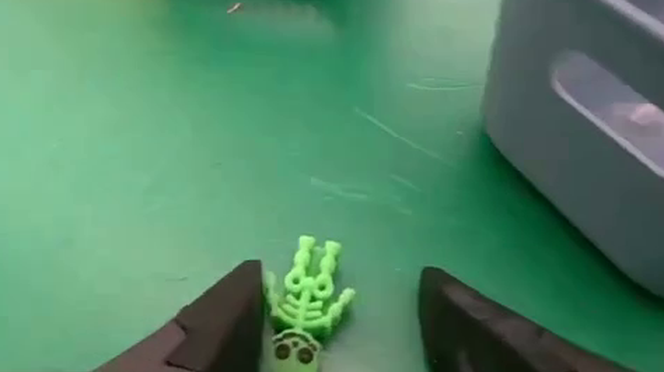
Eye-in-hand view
From the lens, the green skeleton trinket @ 303,313 is about ten centimetres away.
The surface at 397,174 appears at a camera distance of twelve centimetres.
The difference in camera distance, the surface at 42,35 minus the surface at 408,322, is four centimetres.
